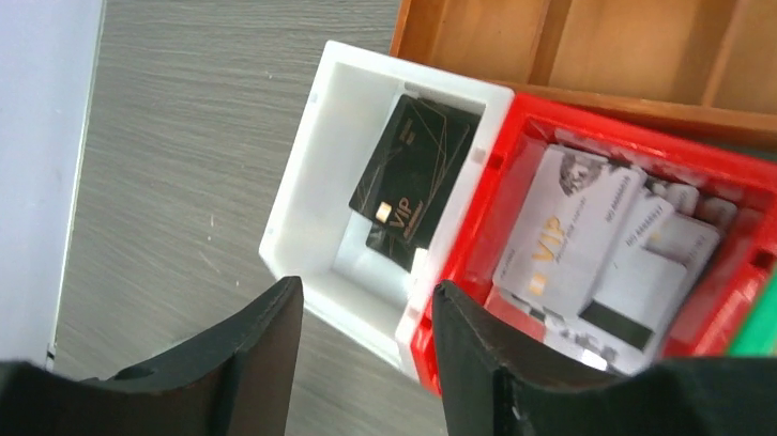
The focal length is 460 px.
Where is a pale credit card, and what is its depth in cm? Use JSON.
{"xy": [581, 195], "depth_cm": 25.2}
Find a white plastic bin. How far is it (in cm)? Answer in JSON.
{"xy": [364, 296], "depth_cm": 33.3}
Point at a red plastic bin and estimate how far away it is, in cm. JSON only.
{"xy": [771, 189], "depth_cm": 17.1}
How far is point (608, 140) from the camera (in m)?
0.202
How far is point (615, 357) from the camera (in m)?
0.245
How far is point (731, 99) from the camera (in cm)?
23.4
